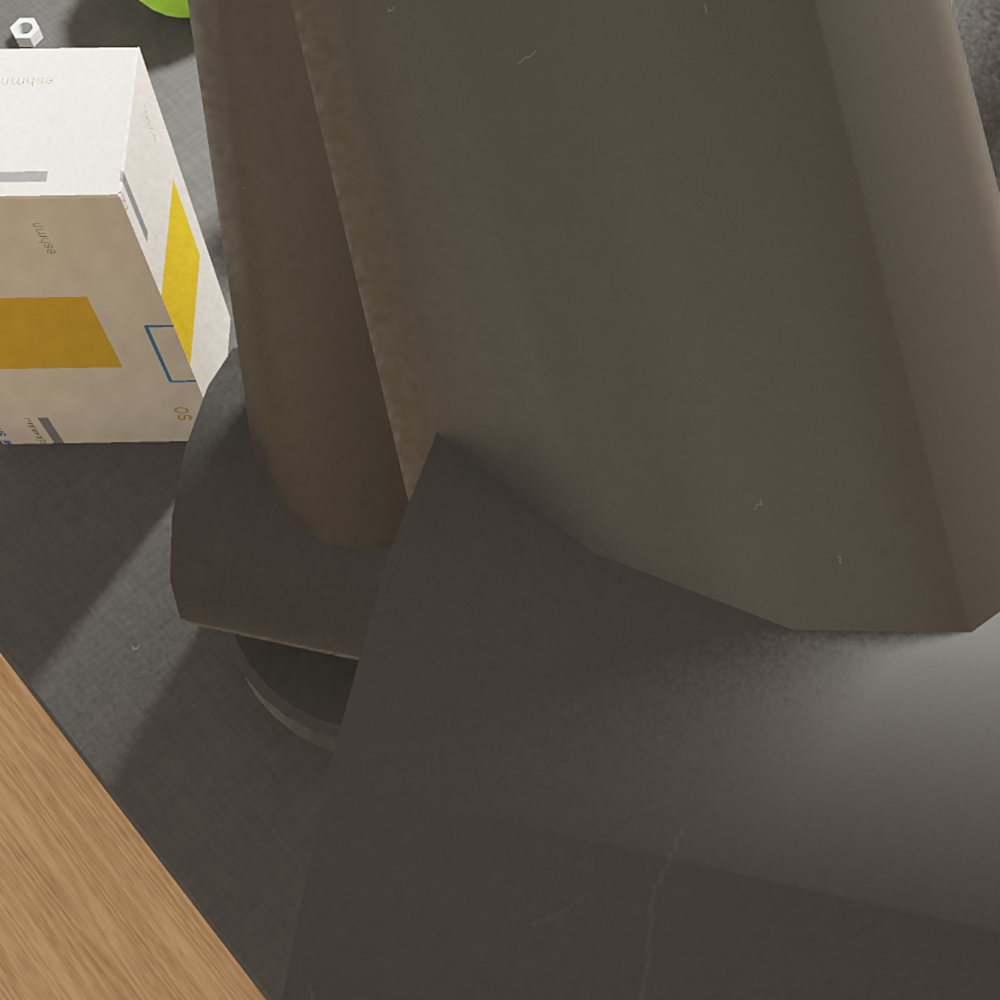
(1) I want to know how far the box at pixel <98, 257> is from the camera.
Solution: ~45.0 cm
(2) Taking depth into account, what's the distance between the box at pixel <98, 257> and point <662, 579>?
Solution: ~36.6 cm
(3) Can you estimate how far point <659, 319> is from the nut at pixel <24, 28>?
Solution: ~64.5 cm
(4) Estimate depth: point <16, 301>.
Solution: ~47.4 cm
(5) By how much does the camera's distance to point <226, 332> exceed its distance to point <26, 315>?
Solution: ~11.1 cm
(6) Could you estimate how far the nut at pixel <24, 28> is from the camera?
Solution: ~67.4 cm
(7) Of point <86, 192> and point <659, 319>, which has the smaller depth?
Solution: point <659, 319>
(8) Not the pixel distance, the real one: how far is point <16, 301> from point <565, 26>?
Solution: ~38.9 cm
